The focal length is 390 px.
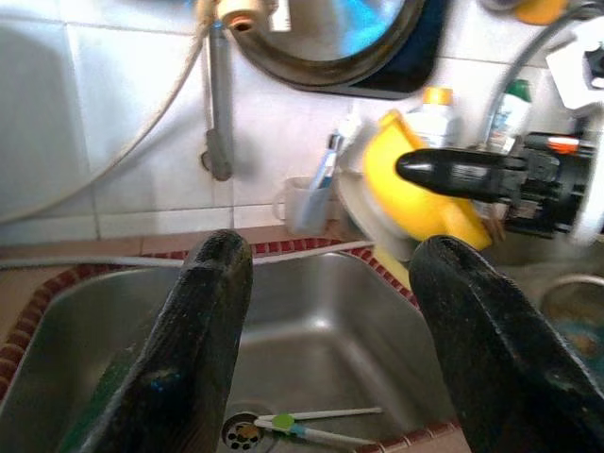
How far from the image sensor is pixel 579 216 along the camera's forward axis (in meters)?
0.21

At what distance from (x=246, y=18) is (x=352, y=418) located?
45.3 centimetres

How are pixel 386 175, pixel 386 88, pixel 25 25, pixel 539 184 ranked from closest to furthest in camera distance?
pixel 539 184, pixel 386 175, pixel 25 25, pixel 386 88

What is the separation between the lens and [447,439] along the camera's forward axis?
26.6cm

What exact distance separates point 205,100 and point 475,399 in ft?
1.64

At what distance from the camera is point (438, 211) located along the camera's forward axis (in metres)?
0.26

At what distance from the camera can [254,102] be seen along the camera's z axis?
53.7 cm

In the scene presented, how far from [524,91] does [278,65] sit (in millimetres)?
430

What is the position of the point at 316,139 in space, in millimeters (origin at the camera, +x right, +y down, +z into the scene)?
(19, -131, 593)

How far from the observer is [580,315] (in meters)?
0.63

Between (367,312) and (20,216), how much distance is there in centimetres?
47.0

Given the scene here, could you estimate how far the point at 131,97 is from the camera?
48.1 centimetres

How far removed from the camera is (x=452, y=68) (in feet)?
2.09

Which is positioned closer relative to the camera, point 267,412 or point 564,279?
point 267,412

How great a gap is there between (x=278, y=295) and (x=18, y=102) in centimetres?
40.5

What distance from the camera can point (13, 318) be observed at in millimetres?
364

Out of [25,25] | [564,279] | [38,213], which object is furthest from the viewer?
[564,279]

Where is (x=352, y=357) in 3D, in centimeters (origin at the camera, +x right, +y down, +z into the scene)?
(6.9, 19.3, 54.8)

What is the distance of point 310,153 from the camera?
59.8cm

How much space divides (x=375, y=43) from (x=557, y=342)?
0.49 metres

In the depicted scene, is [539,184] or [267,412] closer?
[539,184]

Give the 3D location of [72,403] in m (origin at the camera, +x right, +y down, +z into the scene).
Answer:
(-0.255, 0.198, 0.415)

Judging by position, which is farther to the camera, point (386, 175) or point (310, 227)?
point (310, 227)
